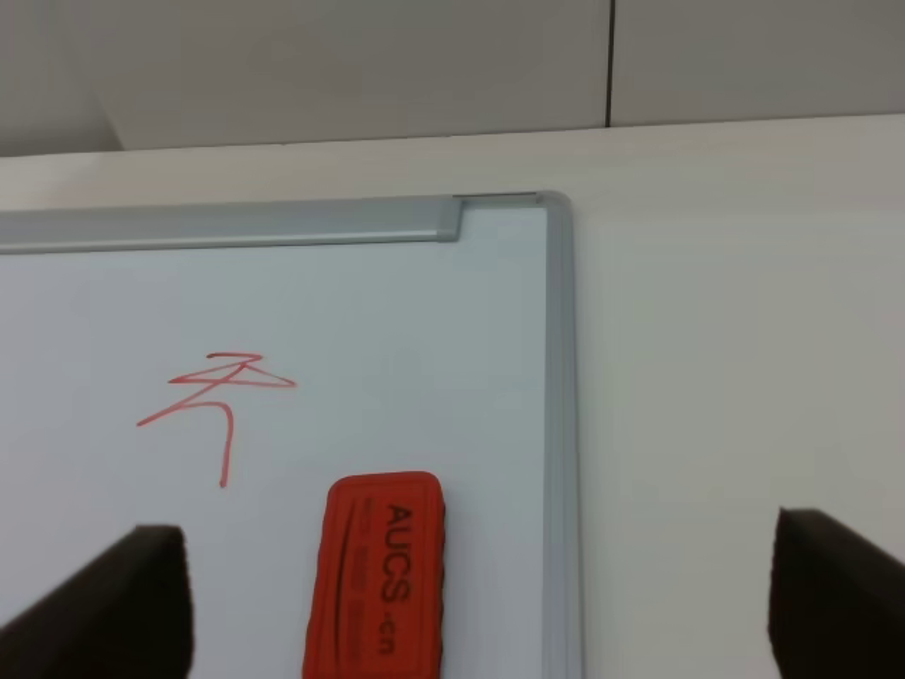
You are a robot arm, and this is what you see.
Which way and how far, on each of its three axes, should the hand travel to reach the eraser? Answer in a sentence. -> Getting the fingertips onto the eraser requires moving 3.2 cm to the left, 17.7 cm down and 22.0 cm forward.
